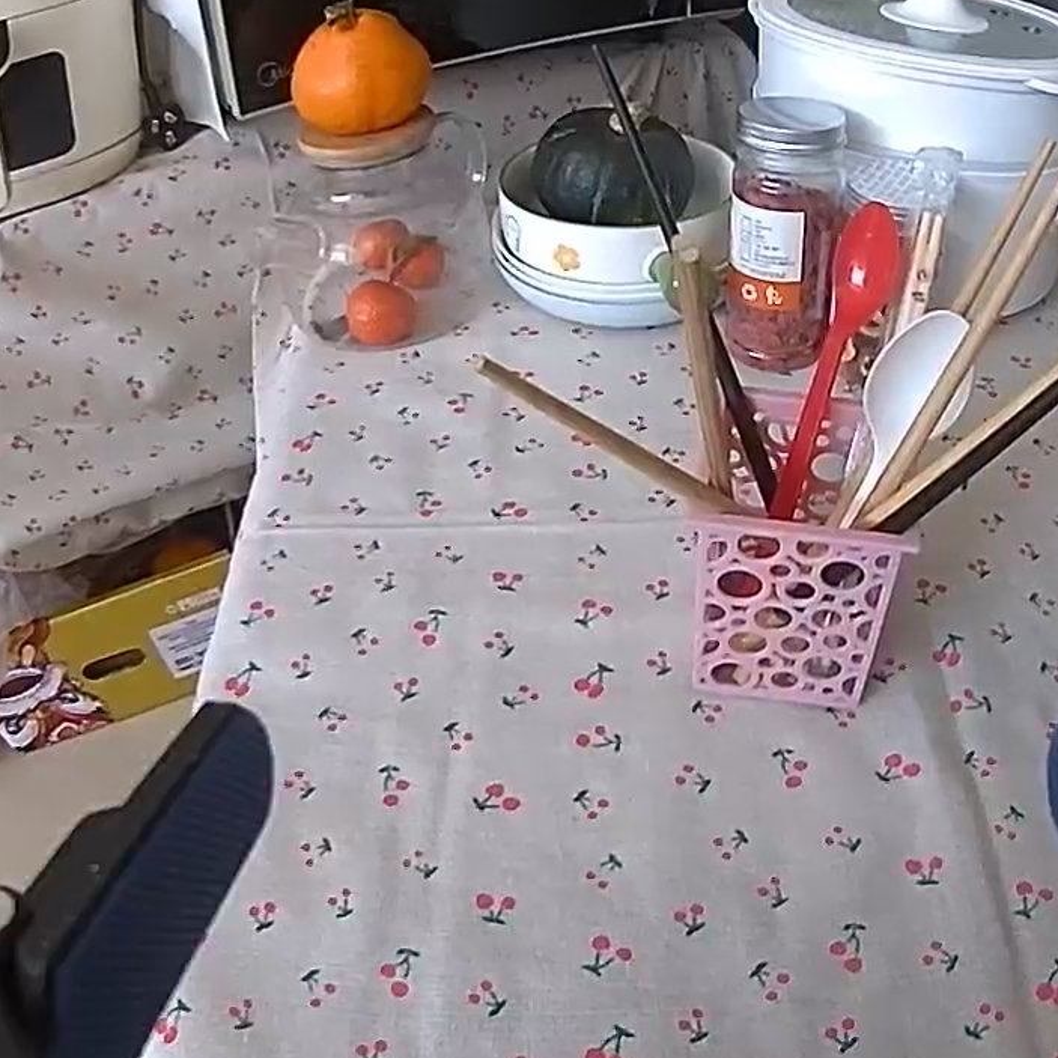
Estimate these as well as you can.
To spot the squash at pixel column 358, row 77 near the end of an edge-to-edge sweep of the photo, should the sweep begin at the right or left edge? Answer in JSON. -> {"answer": "right"}
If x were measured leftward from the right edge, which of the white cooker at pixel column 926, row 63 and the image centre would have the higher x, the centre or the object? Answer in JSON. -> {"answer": "the centre"}
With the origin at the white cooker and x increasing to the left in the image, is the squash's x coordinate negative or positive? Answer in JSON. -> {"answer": "positive"}
